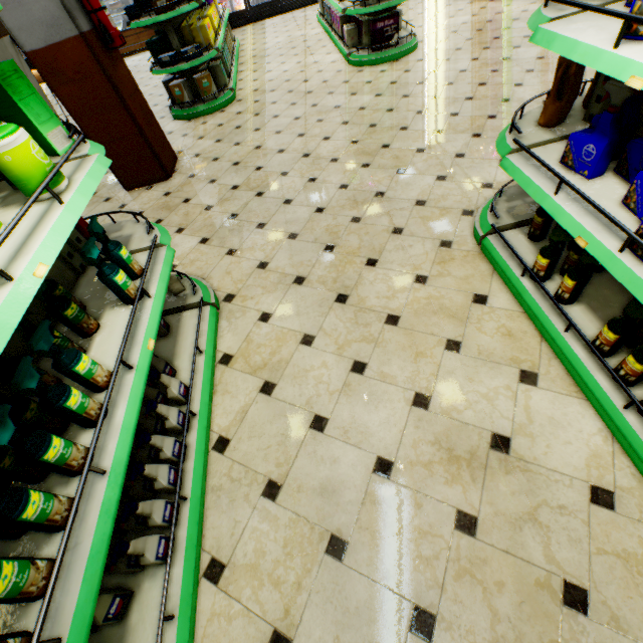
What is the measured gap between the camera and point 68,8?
312 cm

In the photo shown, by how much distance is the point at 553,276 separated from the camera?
2068 mm

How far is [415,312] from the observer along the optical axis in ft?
7.53

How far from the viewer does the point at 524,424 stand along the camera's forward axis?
1722 mm

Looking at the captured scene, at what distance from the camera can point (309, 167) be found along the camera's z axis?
388 centimetres

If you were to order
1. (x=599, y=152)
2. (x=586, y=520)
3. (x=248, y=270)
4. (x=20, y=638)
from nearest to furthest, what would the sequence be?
(x=20, y=638), (x=586, y=520), (x=599, y=152), (x=248, y=270)

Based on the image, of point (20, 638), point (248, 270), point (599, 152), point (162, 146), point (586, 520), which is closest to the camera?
point (20, 638)

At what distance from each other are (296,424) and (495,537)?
113 cm

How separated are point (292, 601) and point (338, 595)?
0.21 m

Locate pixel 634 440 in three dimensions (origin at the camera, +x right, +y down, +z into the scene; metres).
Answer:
(1.44, 0.55, 1.47)

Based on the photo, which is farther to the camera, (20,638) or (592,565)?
(592,565)

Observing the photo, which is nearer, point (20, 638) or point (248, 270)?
point (20, 638)

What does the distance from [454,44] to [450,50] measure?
28cm

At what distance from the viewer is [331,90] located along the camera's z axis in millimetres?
5266

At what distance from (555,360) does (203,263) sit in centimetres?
293

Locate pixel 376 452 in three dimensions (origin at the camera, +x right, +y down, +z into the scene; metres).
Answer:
(0.30, 0.73, 1.79)

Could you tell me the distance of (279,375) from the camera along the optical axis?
7.25ft

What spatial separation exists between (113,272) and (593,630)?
8.49 ft

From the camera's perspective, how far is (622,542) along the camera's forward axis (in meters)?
1.37

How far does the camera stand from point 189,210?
3.83 meters

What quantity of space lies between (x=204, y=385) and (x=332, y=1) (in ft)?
24.7

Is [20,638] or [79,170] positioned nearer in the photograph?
[20,638]

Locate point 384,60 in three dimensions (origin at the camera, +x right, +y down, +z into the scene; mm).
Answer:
(1076, -4466, 5508)
